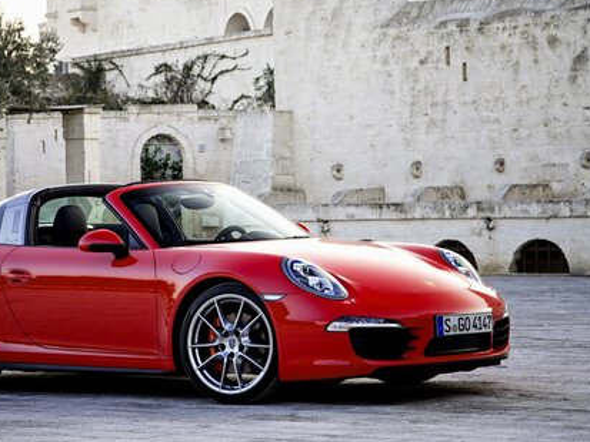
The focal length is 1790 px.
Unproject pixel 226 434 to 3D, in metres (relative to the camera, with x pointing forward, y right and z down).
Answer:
(7.67, -0.29, 0.91)

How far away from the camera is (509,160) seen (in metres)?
34.2

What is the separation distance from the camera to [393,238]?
32.9 metres

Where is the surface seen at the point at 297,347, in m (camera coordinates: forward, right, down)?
(8.87, 0.01, 0.63)

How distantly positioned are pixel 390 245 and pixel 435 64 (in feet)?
83.2

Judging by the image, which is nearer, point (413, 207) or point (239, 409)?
point (239, 409)

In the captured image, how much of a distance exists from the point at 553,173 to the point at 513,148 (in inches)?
39.5

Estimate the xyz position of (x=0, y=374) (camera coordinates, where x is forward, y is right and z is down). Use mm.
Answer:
(11477, -1891, 987)

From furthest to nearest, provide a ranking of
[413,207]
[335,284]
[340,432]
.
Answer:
[413,207] > [335,284] > [340,432]

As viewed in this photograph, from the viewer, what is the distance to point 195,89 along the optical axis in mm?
60491

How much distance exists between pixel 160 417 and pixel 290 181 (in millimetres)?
29757

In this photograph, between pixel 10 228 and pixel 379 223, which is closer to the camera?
pixel 10 228

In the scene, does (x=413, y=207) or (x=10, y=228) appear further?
(x=413, y=207)

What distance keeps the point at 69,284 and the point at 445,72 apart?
25716mm

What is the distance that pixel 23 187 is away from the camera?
51.4 metres

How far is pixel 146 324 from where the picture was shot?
30.8 feet

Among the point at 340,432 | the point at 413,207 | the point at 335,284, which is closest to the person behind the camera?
the point at 340,432

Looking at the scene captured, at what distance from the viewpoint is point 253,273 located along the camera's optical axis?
9.01 meters

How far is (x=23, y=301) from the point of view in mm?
9928

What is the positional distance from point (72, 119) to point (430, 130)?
986 centimetres

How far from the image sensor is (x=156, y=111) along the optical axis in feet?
162

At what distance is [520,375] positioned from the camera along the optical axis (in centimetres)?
1022

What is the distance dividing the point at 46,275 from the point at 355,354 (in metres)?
1.96
